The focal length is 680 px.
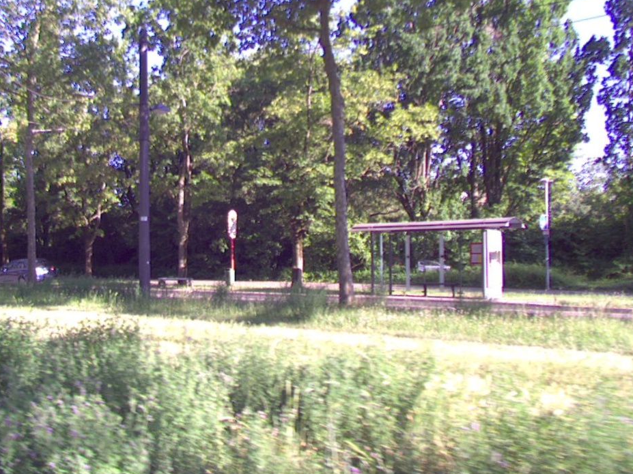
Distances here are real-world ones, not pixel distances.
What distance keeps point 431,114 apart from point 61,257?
33.2 meters

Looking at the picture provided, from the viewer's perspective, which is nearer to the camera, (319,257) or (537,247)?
(537,247)

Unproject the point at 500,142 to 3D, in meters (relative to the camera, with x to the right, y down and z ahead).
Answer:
(8.85, -4.52, 35.19)

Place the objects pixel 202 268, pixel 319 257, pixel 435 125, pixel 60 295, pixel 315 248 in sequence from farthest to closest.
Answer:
pixel 319 257
pixel 202 268
pixel 315 248
pixel 435 125
pixel 60 295

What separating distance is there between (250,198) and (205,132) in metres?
6.33

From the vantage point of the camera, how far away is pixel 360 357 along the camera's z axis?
9.46 meters

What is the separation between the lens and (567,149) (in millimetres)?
34144

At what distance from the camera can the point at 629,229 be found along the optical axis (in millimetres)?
33104

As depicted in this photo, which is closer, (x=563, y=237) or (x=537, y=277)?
(x=537, y=277)

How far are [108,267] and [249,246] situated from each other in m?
17.3

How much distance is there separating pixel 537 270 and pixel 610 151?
259 inches

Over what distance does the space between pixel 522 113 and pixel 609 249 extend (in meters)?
7.92

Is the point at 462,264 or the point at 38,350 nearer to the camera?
the point at 38,350

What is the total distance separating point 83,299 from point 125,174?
1077 inches

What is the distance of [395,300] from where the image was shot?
53.0ft

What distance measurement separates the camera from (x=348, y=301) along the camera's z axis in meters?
16.4

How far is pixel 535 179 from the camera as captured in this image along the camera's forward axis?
3357 centimetres

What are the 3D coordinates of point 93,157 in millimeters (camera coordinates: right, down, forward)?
(-13061, -4552, 38517)

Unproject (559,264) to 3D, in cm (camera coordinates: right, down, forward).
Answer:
(1174, 132, 3568)

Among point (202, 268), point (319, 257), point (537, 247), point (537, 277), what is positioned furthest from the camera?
point (319, 257)

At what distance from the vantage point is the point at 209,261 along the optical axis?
40229 mm

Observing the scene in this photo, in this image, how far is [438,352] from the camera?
9.23 metres

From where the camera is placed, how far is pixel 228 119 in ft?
132
